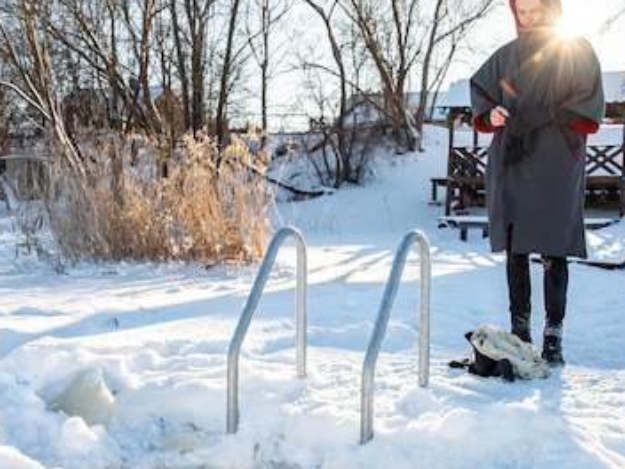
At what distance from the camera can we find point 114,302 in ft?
19.1

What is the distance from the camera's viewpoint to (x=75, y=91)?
2408cm

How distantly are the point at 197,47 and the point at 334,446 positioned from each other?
17.2 m

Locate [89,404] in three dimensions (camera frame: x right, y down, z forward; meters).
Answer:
(-0.96, 0.73, 3.51)

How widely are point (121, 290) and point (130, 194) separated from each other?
162 centimetres

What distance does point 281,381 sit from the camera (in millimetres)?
3665

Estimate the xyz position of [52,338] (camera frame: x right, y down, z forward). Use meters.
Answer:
(-1.36, 0.54, 4.26)

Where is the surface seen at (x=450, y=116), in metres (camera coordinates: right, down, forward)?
(3.62, -3.11, 21.73)

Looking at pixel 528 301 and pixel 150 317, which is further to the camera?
pixel 150 317

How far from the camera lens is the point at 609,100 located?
22.7 m

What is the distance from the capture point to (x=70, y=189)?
7974 millimetres

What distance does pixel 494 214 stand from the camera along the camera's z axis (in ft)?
12.9

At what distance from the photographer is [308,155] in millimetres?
28802

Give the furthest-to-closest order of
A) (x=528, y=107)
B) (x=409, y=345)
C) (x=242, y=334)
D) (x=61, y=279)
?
(x=61, y=279) > (x=409, y=345) > (x=528, y=107) > (x=242, y=334)

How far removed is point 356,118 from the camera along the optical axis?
2834cm

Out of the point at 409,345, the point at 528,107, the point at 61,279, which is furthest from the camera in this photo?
the point at 61,279

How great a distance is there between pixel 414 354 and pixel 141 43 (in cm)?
1832

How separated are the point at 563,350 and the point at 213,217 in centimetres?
403

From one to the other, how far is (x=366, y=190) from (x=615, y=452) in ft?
74.6

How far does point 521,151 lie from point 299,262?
3.77 feet

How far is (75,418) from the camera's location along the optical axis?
3240 millimetres

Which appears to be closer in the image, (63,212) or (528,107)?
(528,107)
